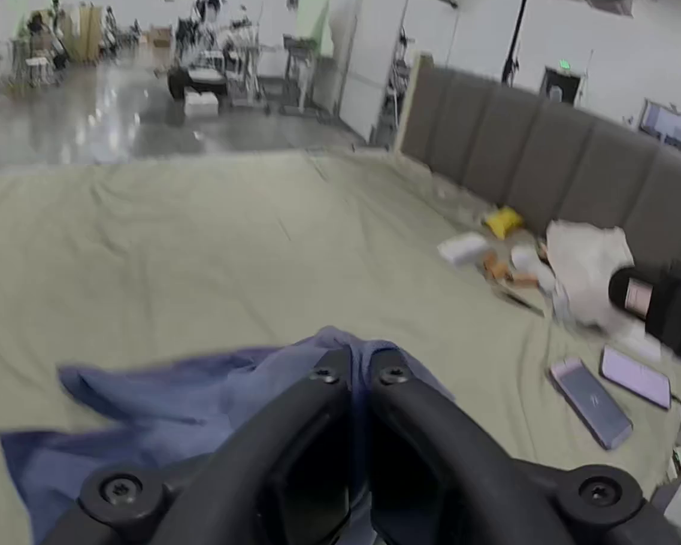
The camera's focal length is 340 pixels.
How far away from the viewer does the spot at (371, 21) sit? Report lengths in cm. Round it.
249 centimetres
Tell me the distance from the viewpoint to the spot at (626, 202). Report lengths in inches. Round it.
22 inches
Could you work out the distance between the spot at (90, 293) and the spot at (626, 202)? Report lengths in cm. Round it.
101 centimetres
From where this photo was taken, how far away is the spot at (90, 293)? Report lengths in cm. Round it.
41 centimetres
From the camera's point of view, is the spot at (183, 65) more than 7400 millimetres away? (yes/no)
no
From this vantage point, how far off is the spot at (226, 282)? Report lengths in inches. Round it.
20 inches
